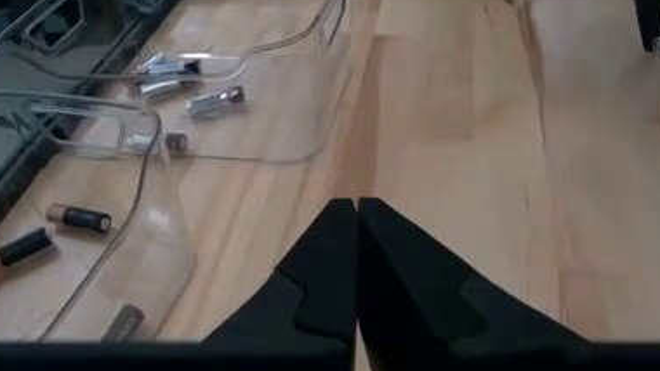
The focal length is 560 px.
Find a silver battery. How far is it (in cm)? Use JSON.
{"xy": [212, 104], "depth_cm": 48.1}
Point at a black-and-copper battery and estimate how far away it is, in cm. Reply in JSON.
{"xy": [35, 241], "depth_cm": 38.1}
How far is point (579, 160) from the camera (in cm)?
37.0
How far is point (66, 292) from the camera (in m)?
0.36
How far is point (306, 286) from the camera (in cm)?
7.0
